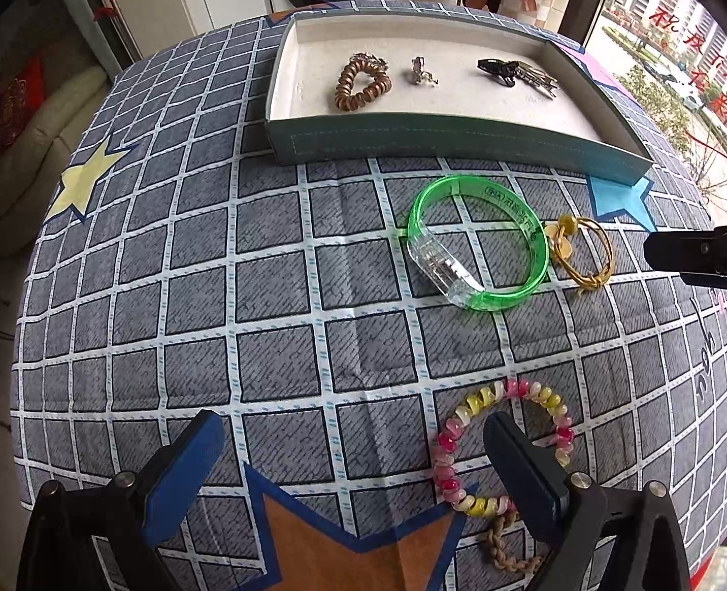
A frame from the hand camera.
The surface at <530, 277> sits 15cm from the camera.
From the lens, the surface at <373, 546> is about 11cm away.
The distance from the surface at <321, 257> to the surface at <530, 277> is 11cm.
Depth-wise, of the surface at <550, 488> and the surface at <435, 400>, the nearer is the surface at <550, 488>.
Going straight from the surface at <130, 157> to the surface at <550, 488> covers 33cm.
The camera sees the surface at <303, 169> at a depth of 18cm.
